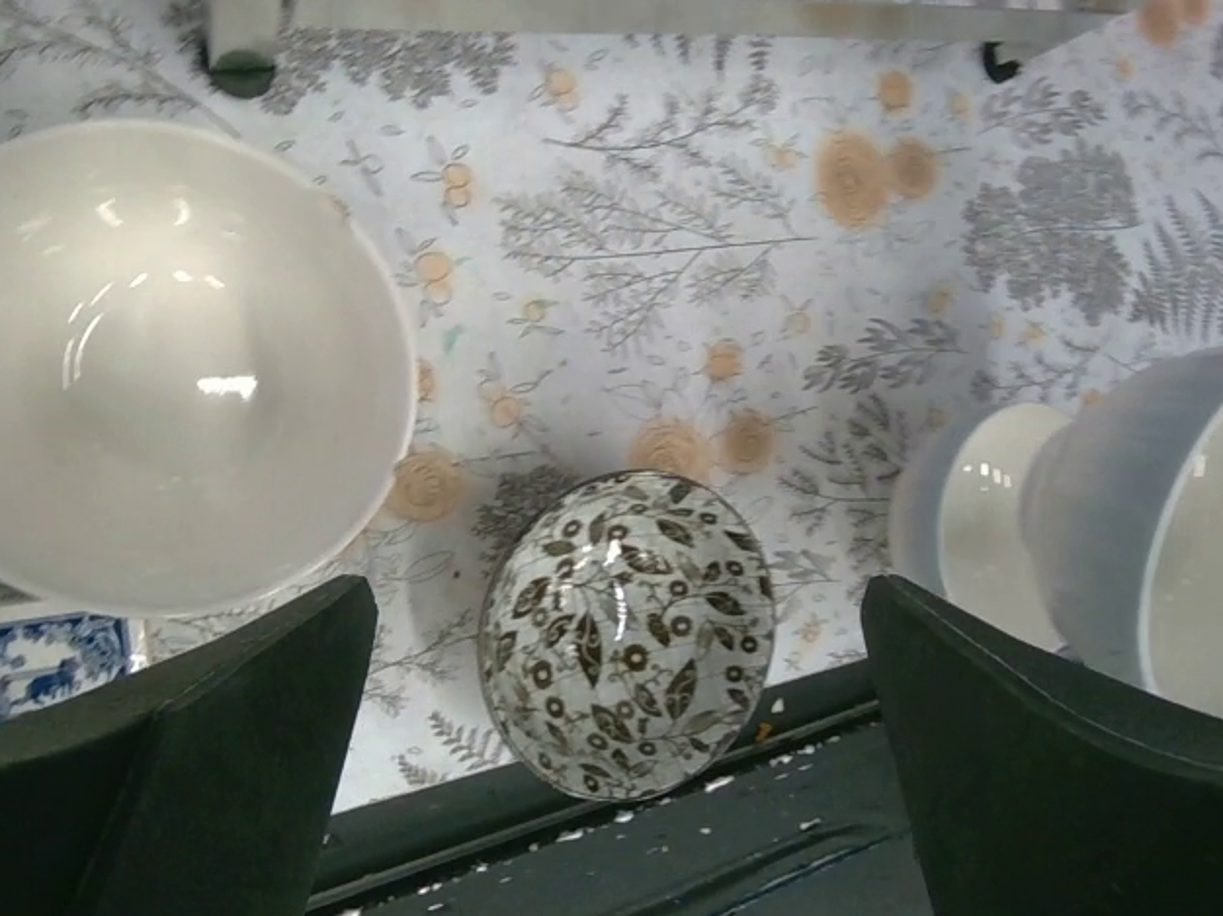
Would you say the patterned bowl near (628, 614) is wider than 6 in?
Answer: no
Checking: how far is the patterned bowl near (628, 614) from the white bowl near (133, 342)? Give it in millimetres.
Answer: 201
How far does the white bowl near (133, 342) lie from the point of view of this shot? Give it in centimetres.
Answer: 23.9
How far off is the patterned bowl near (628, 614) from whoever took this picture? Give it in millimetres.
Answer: 347
